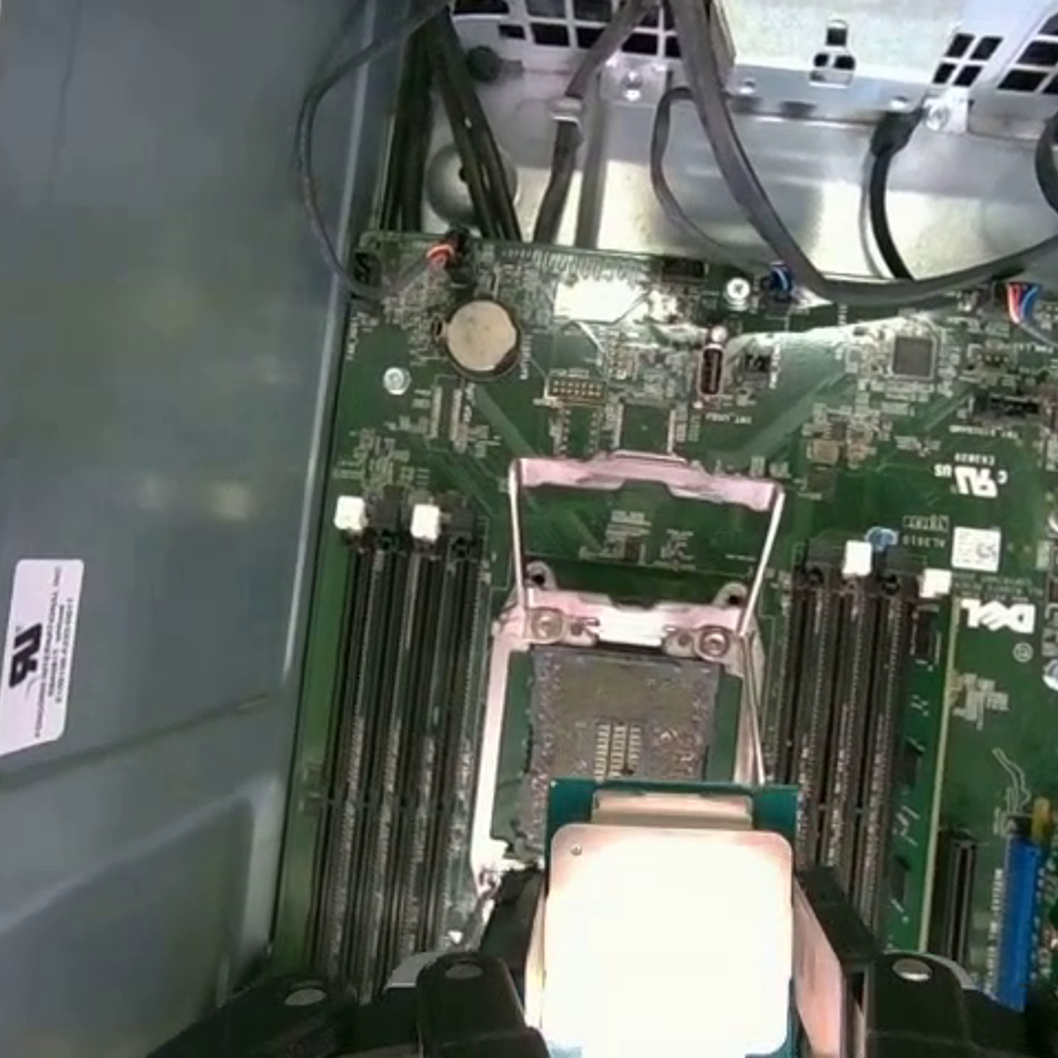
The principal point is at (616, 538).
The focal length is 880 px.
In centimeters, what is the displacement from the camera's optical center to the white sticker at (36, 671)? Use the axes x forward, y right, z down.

[13.8, -9.3, 2.1]

